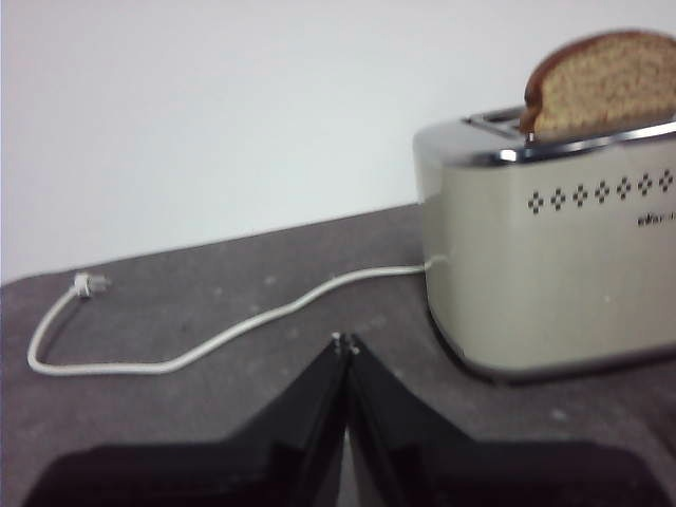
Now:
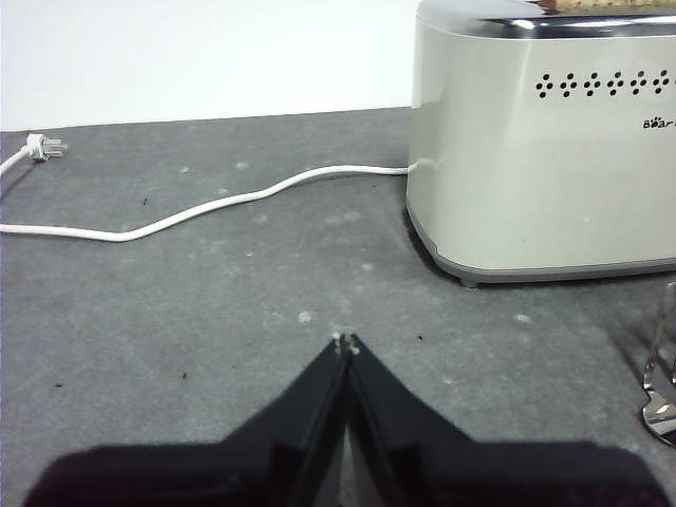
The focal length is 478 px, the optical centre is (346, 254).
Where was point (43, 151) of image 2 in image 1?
[89, 289]
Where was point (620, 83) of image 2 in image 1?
[607, 191]
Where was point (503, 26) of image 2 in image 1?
[489, 160]
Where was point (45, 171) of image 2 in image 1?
[92, 309]
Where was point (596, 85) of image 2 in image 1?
[584, 195]
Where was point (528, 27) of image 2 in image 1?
[512, 157]
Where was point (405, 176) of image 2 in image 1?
[424, 277]
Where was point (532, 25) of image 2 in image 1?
[515, 154]
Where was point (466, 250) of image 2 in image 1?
[492, 352]
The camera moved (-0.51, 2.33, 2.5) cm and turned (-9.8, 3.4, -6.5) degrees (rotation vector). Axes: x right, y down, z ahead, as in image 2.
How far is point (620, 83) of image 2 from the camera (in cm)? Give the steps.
In image 1: (607, 191)
Lens distortion: small
With the camera's turn undone = (607, 191) rotated by (9.8, -3.4, 6.5) degrees = (589, 138)
Shift in y = 138 - 83 = 55 px
Pixels from centre = 138 - 254 = -116 px
Depth = (focal length * move down - pixels from centre * move ahead) / shift = (478 * 2.33 - (-116) * 2.5) / 55 = (1113.74 - (-290)) / 55 = 1403.74 / 55 = 25.5 cm
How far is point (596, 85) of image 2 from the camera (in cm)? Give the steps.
In image 1: (584, 195)
Lens distortion: small
With the camera's turn undone = (584, 195) rotated by (9.8, -3.4, 6.5) degrees = (566, 139)
Shift in y = 139 - 85 = 54 px
Pixels from centre = 139 - 254 = -115 px
Depth = (focal length * move down - pixels from centre * move ahead) / shift = (478 * 2.33 - (-115) * 2.5) / 54 = (1113.74 - (-287.5)) / 54 = 1401.24 / 54 = 25.9 cm
